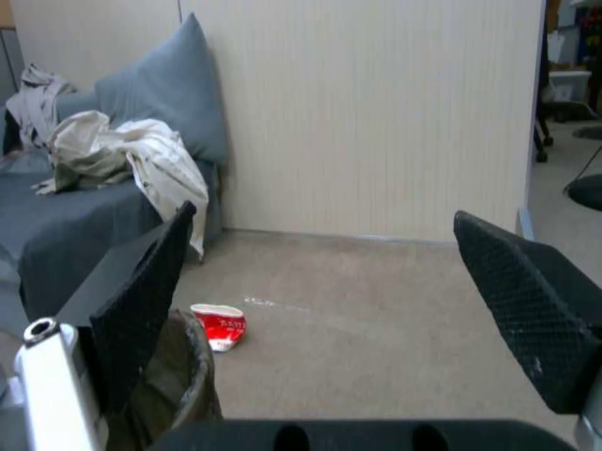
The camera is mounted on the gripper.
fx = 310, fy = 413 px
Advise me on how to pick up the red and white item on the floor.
Grip it gently across its sides and lift it slowly, so it isn't squashed further.
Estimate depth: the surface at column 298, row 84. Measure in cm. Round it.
Roughly 119 cm from the viewpoint.
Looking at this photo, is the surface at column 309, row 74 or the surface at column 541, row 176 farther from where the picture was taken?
I think the surface at column 541, row 176.
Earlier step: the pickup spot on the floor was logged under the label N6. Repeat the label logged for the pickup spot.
N6
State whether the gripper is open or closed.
The gripper is open, with its two fingers spread wide apart.
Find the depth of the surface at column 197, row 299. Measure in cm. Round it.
Close to 102 cm.
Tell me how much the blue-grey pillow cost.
Can't tell from the photo.
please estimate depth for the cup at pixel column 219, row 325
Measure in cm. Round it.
It's about 81 cm away.
